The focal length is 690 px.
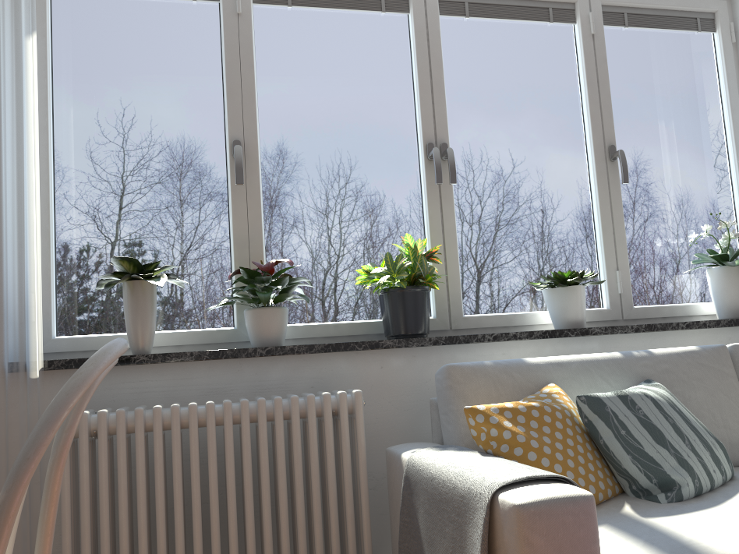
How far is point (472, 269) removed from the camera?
2.78 m

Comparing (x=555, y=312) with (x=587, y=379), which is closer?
(x=587, y=379)

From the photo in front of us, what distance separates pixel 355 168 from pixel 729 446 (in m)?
1.63

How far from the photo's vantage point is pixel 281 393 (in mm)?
2284

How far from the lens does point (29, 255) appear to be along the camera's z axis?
2083mm

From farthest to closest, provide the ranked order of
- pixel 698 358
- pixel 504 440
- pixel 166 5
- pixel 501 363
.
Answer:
pixel 166 5 > pixel 698 358 > pixel 501 363 > pixel 504 440

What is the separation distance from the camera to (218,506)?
1986mm

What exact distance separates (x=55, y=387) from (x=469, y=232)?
161 cm

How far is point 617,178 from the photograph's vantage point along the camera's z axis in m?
2.94

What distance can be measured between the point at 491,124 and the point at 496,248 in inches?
20.7

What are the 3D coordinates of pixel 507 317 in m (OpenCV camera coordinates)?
(0.55, 0.16, 2.74)

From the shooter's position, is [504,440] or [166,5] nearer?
[504,440]

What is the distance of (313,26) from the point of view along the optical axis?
9.04ft

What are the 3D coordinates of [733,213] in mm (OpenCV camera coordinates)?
(1642, -288, 3104)

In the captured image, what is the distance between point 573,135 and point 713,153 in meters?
0.70

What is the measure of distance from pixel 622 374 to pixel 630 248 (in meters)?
0.94

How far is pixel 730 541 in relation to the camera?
141 cm

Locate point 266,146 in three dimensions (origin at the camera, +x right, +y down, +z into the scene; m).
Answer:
(-0.39, -0.50, 2.65)

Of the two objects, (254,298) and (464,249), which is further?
(464,249)

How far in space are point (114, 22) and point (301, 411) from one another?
160cm

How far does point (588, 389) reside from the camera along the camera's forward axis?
2.13 metres

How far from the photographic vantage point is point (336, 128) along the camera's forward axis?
272 cm

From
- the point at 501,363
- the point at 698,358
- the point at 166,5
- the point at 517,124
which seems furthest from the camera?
the point at 517,124
